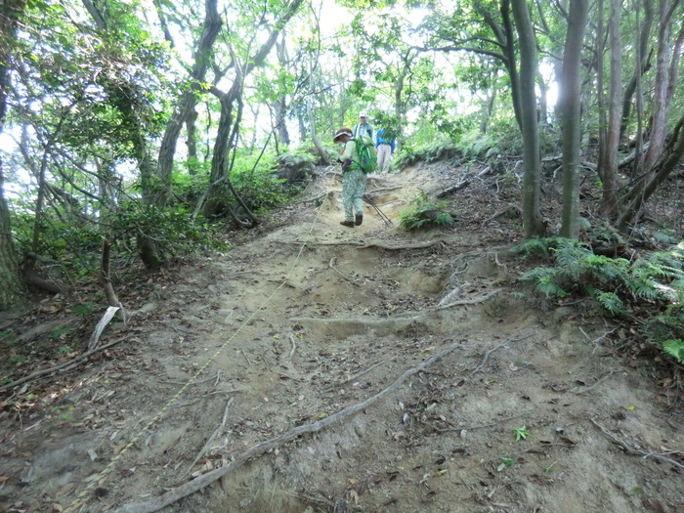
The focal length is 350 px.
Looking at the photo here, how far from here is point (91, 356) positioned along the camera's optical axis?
4242mm

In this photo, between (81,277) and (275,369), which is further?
(81,277)

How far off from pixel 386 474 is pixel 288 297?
3.53 m

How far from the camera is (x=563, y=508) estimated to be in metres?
2.49

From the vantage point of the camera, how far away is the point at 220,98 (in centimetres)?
909

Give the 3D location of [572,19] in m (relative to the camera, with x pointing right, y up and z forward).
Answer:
(3.01, 3.11, 4.58)

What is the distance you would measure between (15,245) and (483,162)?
11116 mm

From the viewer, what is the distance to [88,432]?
3.25 meters

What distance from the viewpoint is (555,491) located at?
8.48ft

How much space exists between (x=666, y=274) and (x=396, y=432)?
349 centimetres

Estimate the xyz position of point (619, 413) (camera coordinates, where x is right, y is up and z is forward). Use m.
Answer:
(2.41, -1.37, 3.04)

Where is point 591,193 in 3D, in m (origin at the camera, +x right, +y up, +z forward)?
(5.55, 1.39, 7.77)

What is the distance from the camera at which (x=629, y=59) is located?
9.80 m

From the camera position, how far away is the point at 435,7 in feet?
25.2

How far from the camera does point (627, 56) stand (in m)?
9.84

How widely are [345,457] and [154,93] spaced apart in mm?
5847

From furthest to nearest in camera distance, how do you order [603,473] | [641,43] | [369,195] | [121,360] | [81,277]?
[369,195]
[641,43]
[81,277]
[121,360]
[603,473]

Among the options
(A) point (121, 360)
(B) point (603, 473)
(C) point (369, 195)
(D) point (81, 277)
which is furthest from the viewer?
(C) point (369, 195)

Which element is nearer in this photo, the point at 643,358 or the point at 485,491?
the point at 485,491

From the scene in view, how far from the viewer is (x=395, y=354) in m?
4.49

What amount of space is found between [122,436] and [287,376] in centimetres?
174

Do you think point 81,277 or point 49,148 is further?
point 81,277

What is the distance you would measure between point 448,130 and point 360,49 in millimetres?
2439
